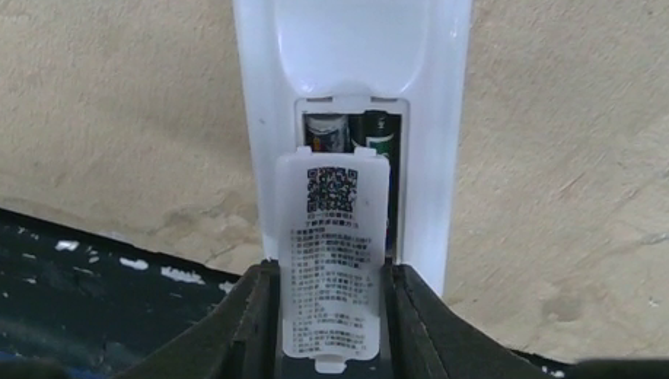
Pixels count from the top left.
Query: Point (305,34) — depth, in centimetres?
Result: 12 cm
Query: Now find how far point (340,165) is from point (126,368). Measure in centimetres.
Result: 13 cm
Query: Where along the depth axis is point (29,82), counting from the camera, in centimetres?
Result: 16 cm
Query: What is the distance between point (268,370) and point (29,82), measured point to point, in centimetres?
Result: 10 cm
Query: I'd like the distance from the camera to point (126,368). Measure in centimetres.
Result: 22 cm
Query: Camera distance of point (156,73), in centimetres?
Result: 15 cm
